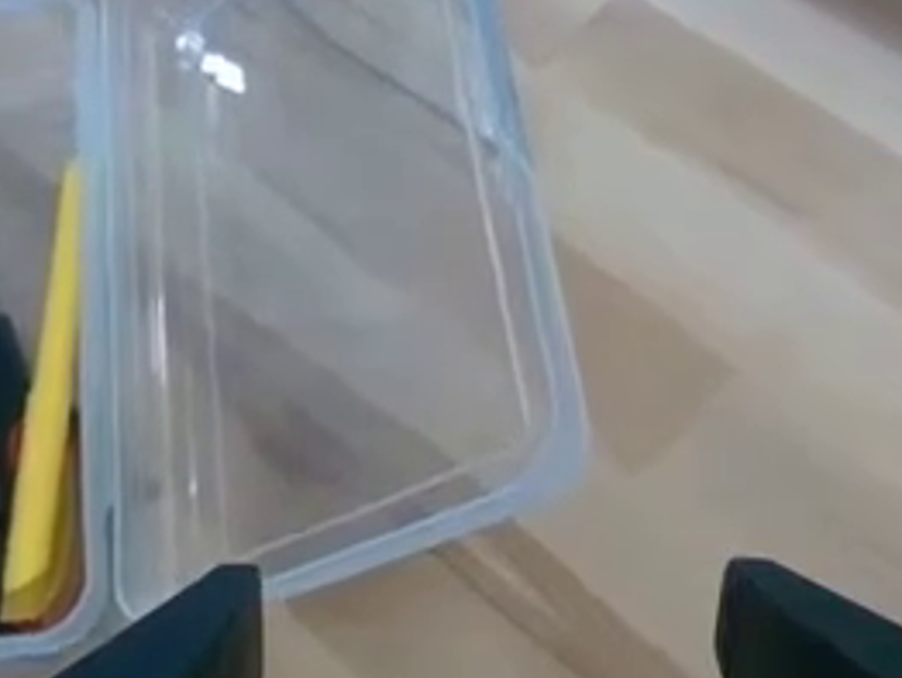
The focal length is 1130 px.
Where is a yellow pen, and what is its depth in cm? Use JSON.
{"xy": [39, 545], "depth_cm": 29.4}
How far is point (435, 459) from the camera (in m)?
0.312
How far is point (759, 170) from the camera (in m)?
0.341
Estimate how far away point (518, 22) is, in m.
0.372
